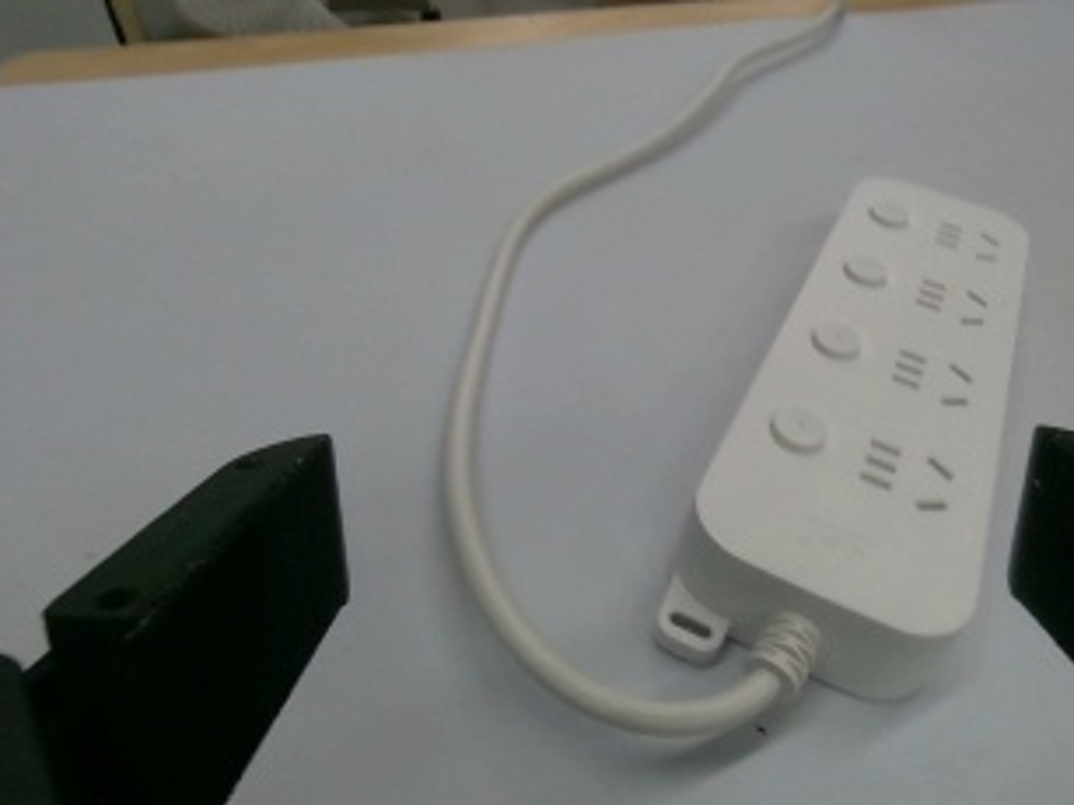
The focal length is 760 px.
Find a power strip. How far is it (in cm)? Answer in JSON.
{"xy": [848, 484], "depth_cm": 18.8}
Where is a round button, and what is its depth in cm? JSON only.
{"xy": [795, 425], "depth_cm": 19.8}
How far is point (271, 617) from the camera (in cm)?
8.1
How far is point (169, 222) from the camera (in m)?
0.290
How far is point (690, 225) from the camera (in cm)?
32.2
